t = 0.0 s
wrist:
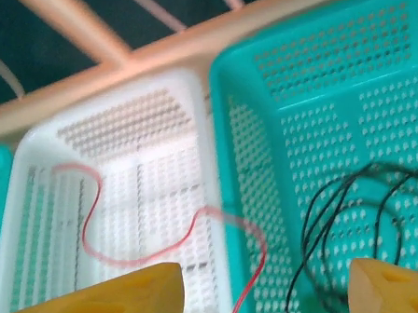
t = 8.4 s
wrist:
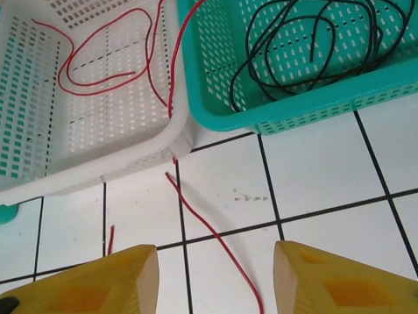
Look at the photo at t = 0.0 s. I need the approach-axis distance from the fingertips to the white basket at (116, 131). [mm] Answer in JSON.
{"value_mm": 370}
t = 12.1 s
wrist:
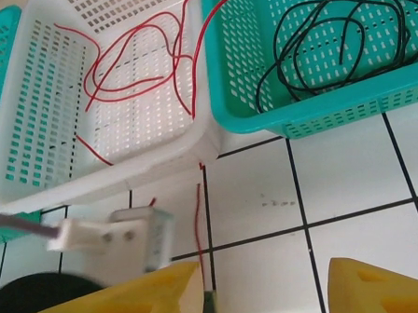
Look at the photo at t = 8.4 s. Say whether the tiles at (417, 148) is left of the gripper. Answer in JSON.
{"value": false}
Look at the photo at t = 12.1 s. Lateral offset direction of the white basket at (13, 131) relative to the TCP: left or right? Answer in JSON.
{"value": "left"}
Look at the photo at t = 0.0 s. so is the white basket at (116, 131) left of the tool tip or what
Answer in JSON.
{"value": true}
